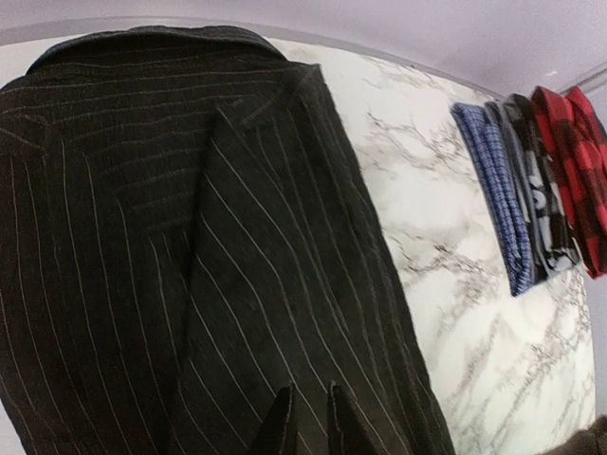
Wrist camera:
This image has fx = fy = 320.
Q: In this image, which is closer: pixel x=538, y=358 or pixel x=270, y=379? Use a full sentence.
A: Of pixel x=538, y=358 and pixel x=270, y=379, the one in front from the camera's view is pixel x=270, y=379.
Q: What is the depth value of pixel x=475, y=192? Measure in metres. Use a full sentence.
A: Along the camera's viewing axis, pixel x=475, y=192 is 0.295 m out.
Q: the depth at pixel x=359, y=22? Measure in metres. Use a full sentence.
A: The camera is separated from pixel x=359, y=22 by 0.257 m.
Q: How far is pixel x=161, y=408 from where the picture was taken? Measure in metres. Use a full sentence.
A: The estimated depth of pixel x=161, y=408 from the camera is 0.116 m.
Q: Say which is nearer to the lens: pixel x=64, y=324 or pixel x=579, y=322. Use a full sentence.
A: Comparing pixel x=64, y=324 with pixel x=579, y=322, the nearer to the camera is pixel x=64, y=324.
